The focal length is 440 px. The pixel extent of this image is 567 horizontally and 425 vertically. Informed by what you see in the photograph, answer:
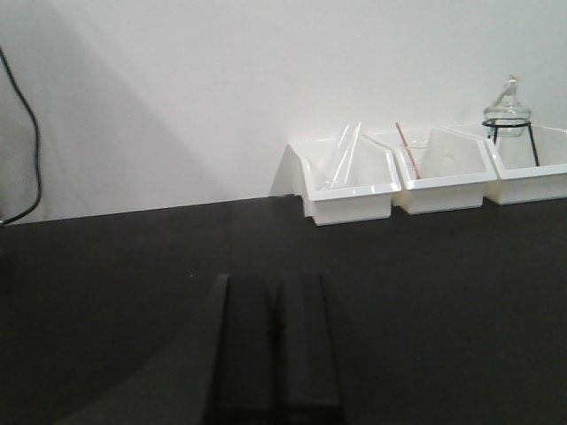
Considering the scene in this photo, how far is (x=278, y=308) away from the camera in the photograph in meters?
0.101

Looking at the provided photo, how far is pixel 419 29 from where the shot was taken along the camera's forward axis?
0.872 metres

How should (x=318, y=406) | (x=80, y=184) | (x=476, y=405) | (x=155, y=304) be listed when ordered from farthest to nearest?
(x=80, y=184), (x=155, y=304), (x=476, y=405), (x=318, y=406)

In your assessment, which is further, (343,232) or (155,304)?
(343,232)

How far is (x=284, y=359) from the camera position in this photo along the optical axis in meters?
0.083

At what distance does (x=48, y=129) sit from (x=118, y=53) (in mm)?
202

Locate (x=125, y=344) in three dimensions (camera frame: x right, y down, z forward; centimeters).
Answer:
(-15.3, 15.7, 45.4)

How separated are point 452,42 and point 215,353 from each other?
94.6cm

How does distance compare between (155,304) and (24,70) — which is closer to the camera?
(155,304)

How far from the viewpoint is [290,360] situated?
8.2cm

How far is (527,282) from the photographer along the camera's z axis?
512mm

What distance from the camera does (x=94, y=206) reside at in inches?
35.56

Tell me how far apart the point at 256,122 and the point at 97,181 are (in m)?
0.343

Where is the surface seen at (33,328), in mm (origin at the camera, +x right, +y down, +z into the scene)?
(-270, 153, 494)

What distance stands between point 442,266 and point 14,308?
539 millimetres

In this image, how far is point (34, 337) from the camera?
478 millimetres

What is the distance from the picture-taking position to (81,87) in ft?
2.751

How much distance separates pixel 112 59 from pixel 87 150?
0.607 ft

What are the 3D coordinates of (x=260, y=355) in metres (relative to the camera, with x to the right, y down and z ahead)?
(-0.002, 0.032, 0.086)

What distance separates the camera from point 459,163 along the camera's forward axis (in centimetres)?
80.7

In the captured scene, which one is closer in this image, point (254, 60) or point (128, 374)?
point (128, 374)

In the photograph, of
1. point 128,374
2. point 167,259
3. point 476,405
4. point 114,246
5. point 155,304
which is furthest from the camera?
point 114,246

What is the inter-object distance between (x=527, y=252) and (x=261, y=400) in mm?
612
